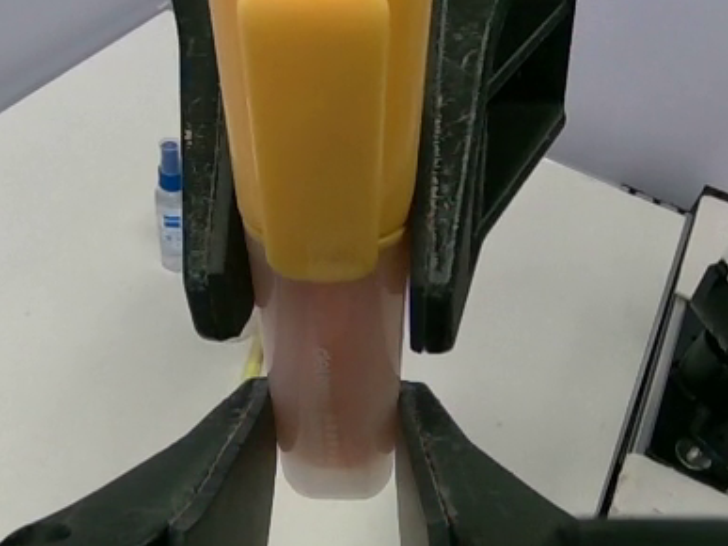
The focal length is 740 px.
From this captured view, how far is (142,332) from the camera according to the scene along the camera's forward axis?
0.616 metres

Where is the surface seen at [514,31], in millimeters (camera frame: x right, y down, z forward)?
(28, -45, 141)

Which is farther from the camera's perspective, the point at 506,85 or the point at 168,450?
the point at 506,85

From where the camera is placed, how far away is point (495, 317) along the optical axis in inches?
26.80

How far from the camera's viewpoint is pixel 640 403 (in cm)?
63.1

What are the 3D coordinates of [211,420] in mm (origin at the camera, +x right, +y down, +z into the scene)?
(-25, 24, 118)

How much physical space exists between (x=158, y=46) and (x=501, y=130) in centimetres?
85.8

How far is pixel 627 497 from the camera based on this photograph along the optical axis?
565mm

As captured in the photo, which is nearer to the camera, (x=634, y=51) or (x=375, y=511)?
(x=375, y=511)

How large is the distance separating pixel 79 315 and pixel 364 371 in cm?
55.7

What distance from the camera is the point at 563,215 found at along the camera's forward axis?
0.796m

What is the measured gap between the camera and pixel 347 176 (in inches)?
3.49

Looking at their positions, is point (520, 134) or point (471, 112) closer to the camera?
point (471, 112)

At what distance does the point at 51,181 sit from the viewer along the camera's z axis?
28.62 inches

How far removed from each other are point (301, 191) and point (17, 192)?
70.3cm

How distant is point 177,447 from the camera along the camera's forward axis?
10.5cm

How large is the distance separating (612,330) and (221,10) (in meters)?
0.665

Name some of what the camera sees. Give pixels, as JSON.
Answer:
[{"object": "small blue-capped bottle", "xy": [172, 204]}]
